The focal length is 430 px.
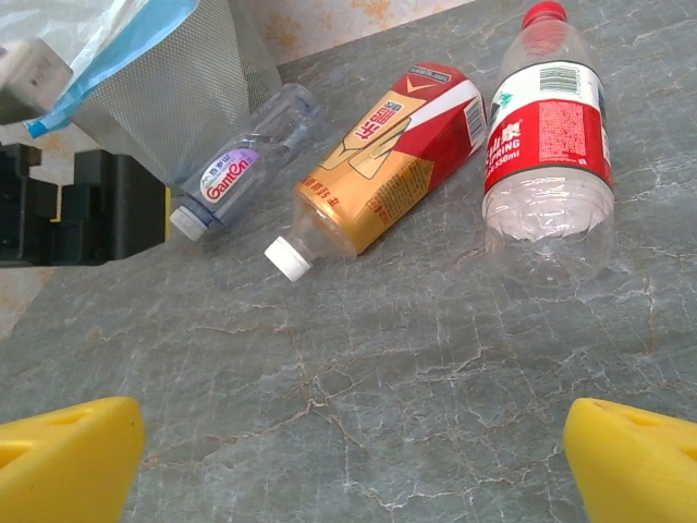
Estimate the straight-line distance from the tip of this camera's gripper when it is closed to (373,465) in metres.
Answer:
0.145

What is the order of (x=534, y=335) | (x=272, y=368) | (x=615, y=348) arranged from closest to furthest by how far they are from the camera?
1. (x=615, y=348)
2. (x=534, y=335)
3. (x=272, y=368)

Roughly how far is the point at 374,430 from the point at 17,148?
233mm

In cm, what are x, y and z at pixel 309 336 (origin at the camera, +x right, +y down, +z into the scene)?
(-2.9, 5.3, 28.9)

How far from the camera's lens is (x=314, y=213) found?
10.85 inches

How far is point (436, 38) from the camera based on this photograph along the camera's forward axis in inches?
17.98

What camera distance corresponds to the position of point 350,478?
0.723 ft

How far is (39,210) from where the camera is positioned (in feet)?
0.706

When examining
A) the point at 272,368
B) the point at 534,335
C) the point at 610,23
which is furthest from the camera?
the point at 610,23

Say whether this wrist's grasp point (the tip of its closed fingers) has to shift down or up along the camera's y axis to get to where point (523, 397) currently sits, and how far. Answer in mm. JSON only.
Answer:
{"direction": "down", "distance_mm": 33}

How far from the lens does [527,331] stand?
0.738 ft

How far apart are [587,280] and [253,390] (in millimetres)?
214

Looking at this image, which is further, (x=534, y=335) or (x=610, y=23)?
(x=610, y=23)

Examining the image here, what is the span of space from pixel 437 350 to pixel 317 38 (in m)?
0.492

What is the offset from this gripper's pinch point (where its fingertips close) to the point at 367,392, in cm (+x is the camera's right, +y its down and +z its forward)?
(0.8, 4.2, 15.2)

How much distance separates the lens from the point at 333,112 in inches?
18.06

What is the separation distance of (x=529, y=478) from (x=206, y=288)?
287 mm

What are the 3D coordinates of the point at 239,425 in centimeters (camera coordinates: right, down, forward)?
(-7.3, 10.7, 27.0)

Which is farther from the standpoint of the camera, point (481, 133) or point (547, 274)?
point (481, 133)

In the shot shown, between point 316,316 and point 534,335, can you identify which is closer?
point 534,335

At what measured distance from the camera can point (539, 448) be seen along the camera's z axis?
19.1cm

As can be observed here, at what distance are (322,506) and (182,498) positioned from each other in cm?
9.9

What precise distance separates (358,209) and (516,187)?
0.098 meters

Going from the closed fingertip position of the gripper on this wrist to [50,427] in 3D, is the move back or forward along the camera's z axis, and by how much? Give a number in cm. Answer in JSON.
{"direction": "back", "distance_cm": 1.8}

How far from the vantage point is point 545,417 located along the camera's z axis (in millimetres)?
197

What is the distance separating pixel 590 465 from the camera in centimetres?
8.4

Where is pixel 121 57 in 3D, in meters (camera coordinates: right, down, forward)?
(-0.193, -0.168, 0.352)
